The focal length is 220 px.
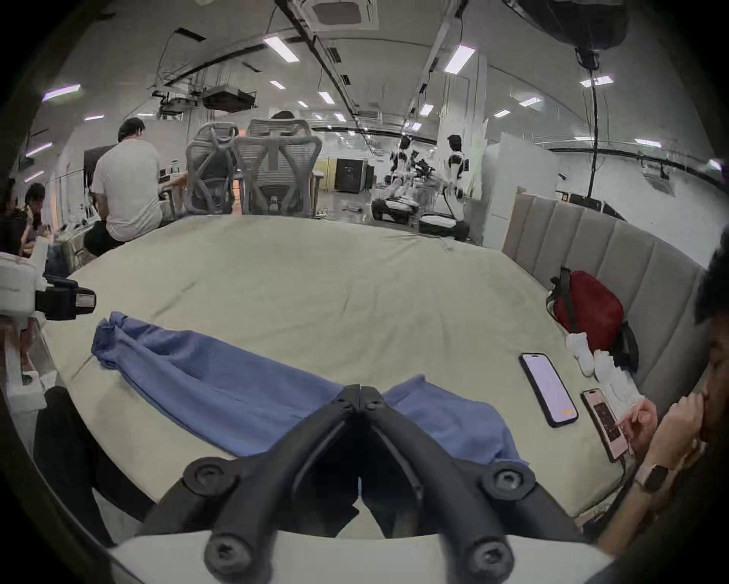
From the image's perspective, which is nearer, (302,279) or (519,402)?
(519,402)

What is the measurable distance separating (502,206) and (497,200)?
10.3 centimetres

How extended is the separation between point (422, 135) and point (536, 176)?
17.058 ft

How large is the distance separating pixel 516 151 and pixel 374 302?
313.9cm

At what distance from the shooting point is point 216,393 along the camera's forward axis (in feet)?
0.60

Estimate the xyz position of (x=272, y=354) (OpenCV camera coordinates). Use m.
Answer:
(-0.135, 0.090, 0.288)

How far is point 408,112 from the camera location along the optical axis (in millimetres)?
5534

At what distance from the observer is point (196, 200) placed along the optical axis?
1.20m

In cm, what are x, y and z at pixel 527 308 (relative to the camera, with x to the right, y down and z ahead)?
(46.3, 4.5, 50.0)

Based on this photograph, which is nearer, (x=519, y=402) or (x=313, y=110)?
(x=519, y=402)

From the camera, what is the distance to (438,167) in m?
2.50

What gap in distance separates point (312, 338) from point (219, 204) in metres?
1.67

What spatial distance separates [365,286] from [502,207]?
2935mm

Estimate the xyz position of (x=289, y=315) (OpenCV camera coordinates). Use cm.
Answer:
(-13.5, 4.2, 37.1)

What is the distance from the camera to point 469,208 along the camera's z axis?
310.7 cm

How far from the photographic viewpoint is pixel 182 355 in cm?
20.6

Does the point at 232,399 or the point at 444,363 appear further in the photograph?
the point at 444,363

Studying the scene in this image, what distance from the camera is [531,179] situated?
209.0 cm

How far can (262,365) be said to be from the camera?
233mm

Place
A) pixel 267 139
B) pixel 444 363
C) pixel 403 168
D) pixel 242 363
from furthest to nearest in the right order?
pixel 403 168
pixel 267 139
pixel 444 363
pixel 242 363

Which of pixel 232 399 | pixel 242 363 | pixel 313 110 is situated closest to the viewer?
pixel 232 399

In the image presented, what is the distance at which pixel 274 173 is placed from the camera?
1051mm

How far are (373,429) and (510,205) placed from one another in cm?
329.2
